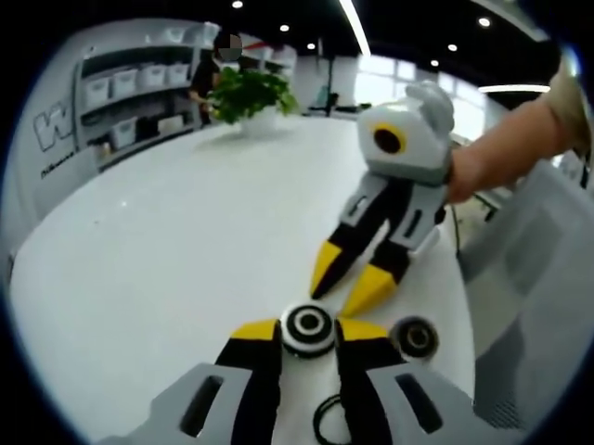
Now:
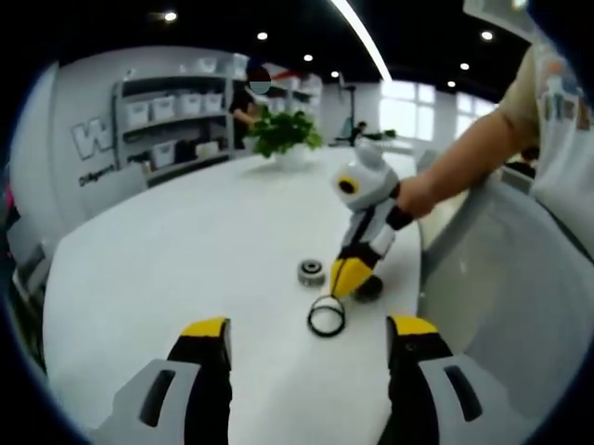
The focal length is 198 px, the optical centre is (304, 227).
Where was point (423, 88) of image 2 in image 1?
[403, 65]
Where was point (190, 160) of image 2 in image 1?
[152, 137]
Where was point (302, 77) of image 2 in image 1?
[275, 48]
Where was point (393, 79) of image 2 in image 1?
[373, 54]
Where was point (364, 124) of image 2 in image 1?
[338, 96]
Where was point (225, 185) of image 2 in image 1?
[176, 160]
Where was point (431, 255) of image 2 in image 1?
[467, 260]
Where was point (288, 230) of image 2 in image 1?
[254, 224]
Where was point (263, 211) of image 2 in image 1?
[217, 193]
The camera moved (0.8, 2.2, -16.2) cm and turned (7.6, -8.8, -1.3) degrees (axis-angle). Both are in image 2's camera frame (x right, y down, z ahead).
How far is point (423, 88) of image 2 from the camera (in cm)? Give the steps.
Same point in image 1: (403, 65)
Lens distortion: too large to triangulate
Estimated depth ~ 317.5 cm
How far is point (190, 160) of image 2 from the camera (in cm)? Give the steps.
Same point in image 1: (152, 137)
Lens distortion: too large to triangulate
Estimated depth ~ 191.1 cm
